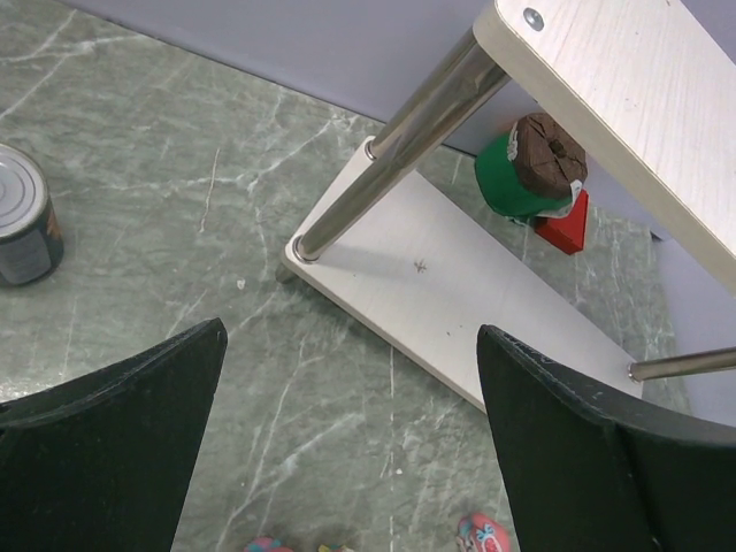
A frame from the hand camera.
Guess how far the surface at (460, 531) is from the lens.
0.482 m.
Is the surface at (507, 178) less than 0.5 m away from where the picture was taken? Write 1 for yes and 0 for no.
0
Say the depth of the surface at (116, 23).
0.495 m.
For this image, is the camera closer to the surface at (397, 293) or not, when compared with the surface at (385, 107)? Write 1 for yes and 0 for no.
1
